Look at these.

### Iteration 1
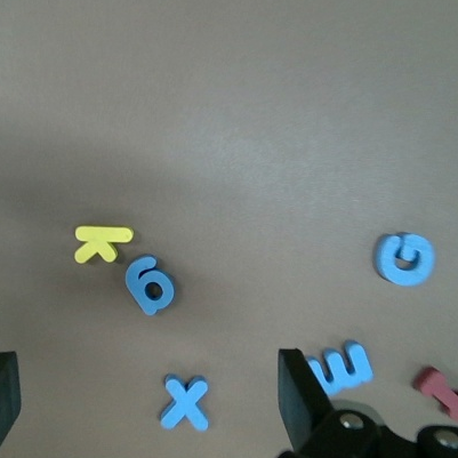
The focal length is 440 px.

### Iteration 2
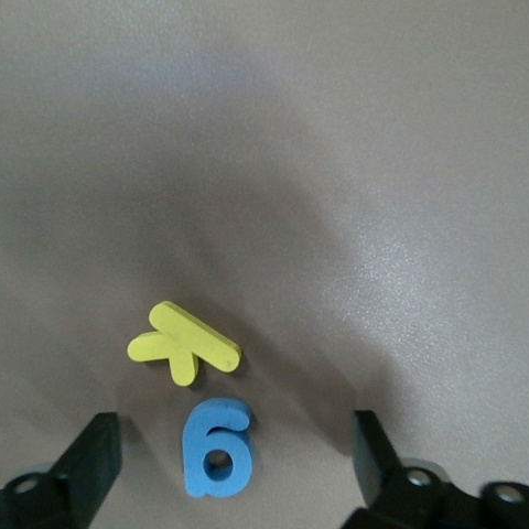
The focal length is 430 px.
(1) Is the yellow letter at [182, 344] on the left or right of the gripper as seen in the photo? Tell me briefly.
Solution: Left, as far as I can tell.
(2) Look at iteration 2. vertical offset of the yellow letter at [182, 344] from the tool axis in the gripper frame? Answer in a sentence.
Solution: Jog 37mm up.
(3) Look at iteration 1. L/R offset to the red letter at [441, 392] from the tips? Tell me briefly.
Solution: Just about 170mm right.
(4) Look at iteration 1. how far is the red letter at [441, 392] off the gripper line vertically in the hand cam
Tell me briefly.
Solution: About 69mm down.
